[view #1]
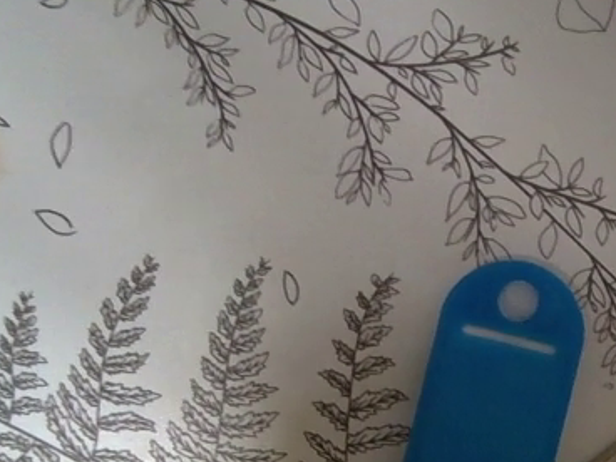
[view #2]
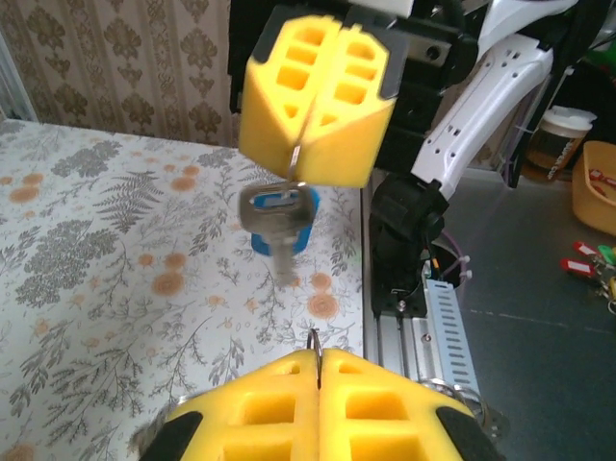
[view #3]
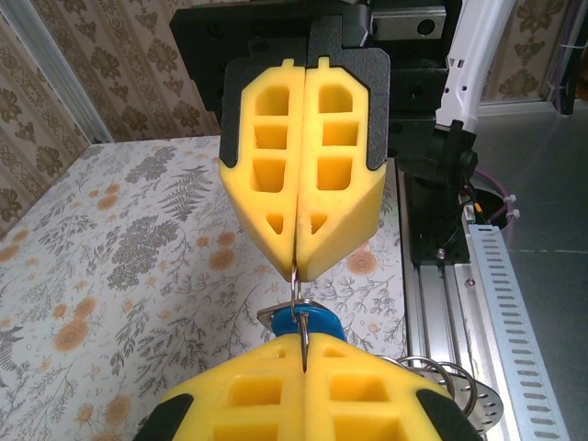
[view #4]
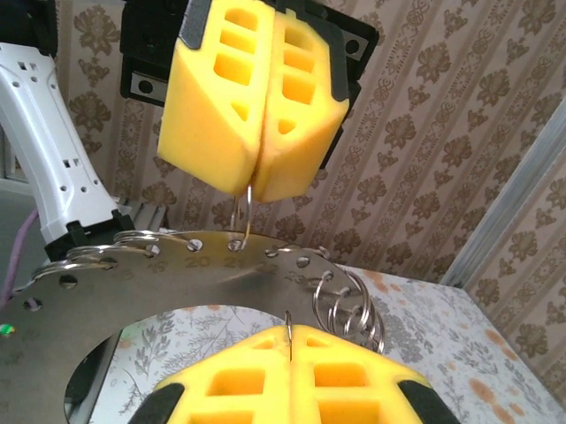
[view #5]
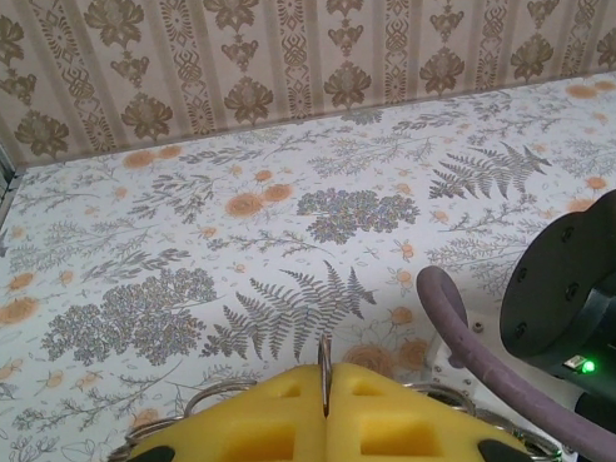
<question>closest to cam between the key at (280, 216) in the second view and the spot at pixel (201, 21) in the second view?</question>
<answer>The key at (280, 216) in the second view.</answer>
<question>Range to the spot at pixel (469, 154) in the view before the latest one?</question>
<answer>731mm.</answer>
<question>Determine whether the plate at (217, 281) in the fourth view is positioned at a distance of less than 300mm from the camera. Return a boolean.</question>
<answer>True</answer>
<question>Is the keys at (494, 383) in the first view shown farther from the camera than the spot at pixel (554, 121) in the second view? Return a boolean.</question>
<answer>False</answer>
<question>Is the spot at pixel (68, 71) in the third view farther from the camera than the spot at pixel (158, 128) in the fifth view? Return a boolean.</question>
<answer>True</answer>
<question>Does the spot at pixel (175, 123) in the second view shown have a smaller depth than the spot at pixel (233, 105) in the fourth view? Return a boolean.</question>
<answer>False</answer>
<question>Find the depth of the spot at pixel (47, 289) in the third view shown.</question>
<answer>542mm.</answer>
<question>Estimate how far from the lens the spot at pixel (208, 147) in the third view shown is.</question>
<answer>759mm.</answer>
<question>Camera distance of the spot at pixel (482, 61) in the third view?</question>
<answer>382mm.</answer>
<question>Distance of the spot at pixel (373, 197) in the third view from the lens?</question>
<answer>107mm.</answer>
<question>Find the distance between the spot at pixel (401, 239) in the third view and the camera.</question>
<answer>502mm.</answer>
